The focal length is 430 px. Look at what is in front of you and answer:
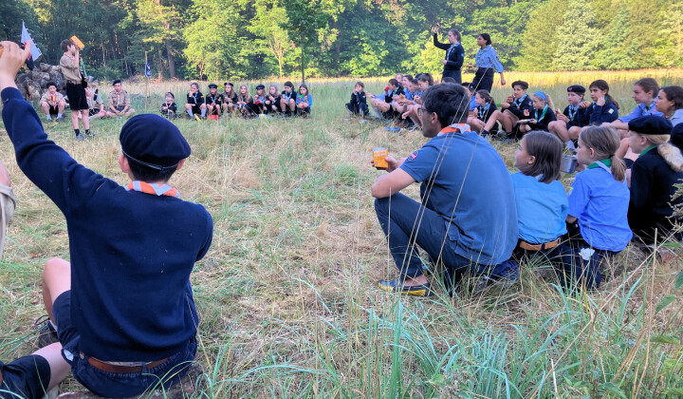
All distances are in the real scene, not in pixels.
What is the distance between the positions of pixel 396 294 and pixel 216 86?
938 centimetres

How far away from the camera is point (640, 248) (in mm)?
3189

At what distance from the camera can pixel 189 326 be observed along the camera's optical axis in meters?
1.69

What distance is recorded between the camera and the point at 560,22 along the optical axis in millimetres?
34562

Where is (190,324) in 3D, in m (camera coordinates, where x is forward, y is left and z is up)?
(1.69, 0.60, -0.49)

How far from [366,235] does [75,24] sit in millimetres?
35510

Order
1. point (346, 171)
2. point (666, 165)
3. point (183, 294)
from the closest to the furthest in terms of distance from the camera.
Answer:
1. point (183, 294)
2. point (666, 165)
3. point (346, 171)

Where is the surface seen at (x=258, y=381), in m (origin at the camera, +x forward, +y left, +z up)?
(1.77, 0.34, -0.75)

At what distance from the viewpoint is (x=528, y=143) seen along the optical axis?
2.67 m

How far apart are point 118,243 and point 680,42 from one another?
34800mm

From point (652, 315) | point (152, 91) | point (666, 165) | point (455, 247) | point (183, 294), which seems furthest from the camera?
point (152, 91)

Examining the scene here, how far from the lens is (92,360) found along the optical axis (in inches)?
59.2

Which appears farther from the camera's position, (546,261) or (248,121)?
(248,121)

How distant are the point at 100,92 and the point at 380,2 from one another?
93.1 feet

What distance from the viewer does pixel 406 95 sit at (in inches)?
393

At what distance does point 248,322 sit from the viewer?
90.8 inches

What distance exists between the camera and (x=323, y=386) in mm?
1581

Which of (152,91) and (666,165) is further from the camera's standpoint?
(152,91)

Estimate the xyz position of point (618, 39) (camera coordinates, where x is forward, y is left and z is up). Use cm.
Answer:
(3131, -2023, 1170)

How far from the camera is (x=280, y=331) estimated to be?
2176 mm

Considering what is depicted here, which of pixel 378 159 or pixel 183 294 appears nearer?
pixel 183 294

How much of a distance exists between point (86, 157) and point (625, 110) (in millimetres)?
9219

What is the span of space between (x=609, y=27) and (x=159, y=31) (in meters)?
33.4
